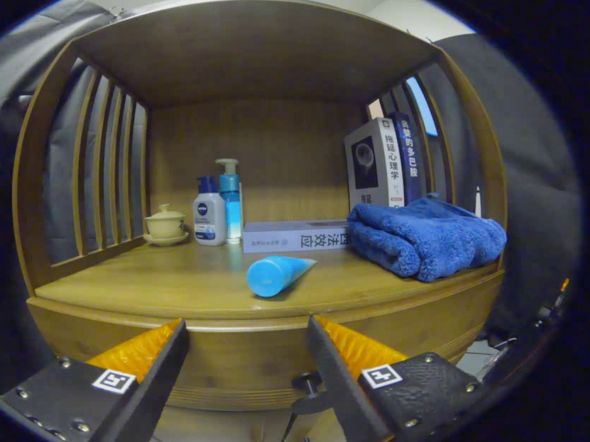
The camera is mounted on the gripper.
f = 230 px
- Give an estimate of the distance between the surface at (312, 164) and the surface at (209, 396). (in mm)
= 502
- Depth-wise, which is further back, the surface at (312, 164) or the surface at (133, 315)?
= surface at (312, 164)
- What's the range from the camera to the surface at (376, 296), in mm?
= 163
